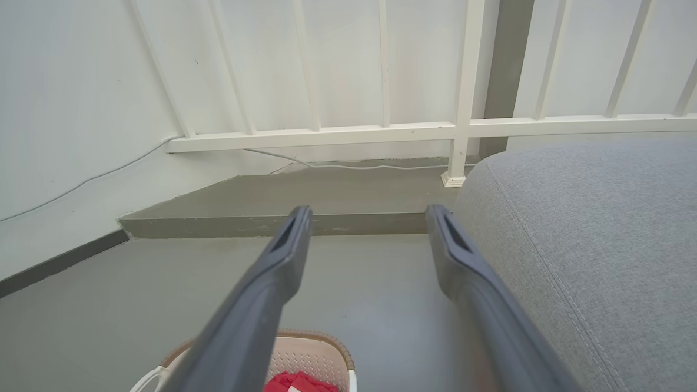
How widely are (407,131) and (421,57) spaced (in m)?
0.286

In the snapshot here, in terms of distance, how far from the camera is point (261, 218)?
80.5 centimetres

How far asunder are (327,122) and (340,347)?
778 millimetres

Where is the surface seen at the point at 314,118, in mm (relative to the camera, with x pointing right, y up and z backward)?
(-90, 211, -778)

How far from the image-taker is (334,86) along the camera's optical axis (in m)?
0.946

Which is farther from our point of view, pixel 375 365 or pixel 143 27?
pixel 143 27

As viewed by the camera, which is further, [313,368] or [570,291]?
[313,368]

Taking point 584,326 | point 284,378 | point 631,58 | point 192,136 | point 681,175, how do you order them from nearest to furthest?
point 584,326
point 681,175
point 284,378
point 631,58
point 192,136

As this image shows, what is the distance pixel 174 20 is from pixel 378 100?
61.4cm

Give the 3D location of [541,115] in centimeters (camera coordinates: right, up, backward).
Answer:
(49.3, 20.5, -71.0)

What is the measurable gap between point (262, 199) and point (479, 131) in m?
0.641

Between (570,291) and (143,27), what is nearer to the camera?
(570,291)

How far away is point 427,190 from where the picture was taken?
827mm

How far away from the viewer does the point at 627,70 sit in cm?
63.2

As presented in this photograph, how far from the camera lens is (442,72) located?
885 mm

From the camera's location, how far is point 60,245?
793 millimetres

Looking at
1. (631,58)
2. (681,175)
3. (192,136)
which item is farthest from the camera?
(192,136)

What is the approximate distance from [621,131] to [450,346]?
27.39 inches

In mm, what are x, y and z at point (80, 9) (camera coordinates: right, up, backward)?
(-612, 426, -633)

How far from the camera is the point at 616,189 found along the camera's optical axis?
304 millimetres

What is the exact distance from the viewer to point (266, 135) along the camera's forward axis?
81.5cm

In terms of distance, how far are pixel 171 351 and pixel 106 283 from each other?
1.104 ft

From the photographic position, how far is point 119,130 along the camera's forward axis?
2.543 feet
